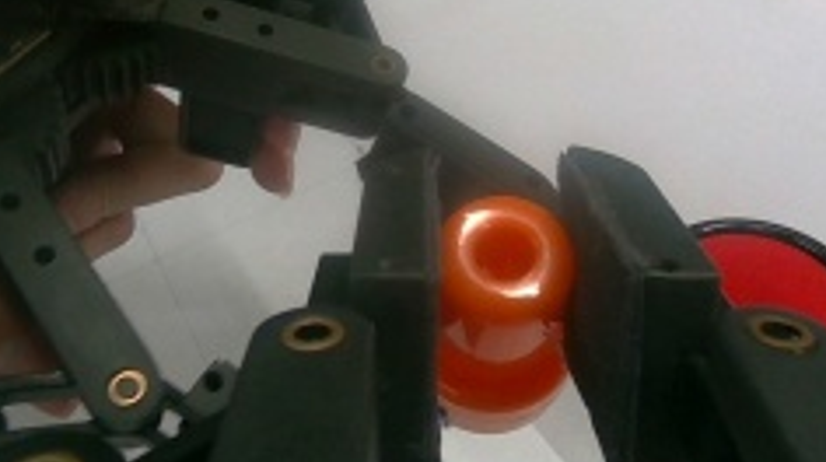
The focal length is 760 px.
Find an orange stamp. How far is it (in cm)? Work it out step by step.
Position in the image: (498, 309)
Edges: (503, 426), (510, 198)
Apparent span = √((510 − 503)² + (426 − 198)²) = 228 px
True span ≈ 2.9 cm
Distance = focal length × true span / apparent span = 760 × 2.9 / 228 = 9.7 cm
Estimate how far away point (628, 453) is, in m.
0.076
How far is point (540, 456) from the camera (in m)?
0.210
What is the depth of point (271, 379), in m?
0.062
